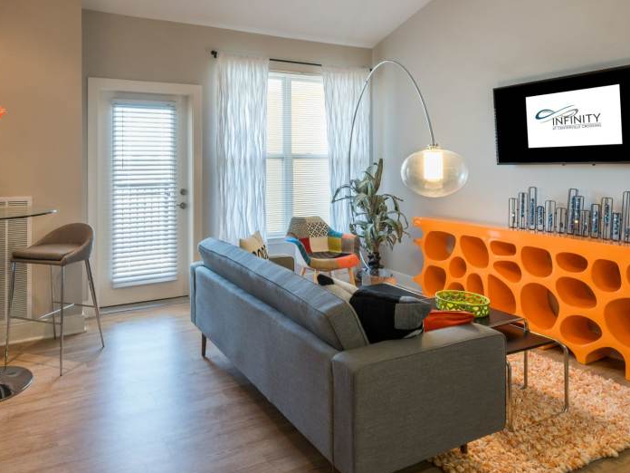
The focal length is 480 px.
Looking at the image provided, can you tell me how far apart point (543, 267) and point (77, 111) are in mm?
3792

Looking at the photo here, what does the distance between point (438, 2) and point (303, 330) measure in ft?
13.2

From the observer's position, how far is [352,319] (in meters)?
1.95

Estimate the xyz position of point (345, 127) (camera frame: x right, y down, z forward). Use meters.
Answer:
(0.31, -1.23, 5.46)

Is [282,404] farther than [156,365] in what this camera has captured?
No

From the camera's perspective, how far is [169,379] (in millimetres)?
2964

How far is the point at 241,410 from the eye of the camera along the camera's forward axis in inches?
104

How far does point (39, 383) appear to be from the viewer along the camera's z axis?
279 cm

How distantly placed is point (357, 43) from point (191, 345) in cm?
382

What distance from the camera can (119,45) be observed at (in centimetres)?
403

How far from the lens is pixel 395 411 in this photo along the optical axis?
6.30 ft

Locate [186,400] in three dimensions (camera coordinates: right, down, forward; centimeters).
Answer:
(-74, 93, 272)

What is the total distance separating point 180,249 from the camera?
4.64 meters

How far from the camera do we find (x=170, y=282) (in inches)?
182

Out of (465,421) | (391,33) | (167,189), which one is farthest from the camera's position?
(391,33)

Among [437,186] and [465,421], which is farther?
[437,186]

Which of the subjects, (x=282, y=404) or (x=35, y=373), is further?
(x=35, y=373)

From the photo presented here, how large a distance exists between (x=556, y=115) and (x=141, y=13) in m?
3.53

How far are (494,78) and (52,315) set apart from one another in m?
4.22

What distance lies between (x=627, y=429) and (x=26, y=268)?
3.84m

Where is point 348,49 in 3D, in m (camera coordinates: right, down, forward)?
(0.36, -2.12, 5.49)

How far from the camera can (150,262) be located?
4.47m

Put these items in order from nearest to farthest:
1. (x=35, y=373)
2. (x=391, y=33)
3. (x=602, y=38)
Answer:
1. (x=35, y=373)
2. (x=602, y=38)
3. (x=391, y=33)
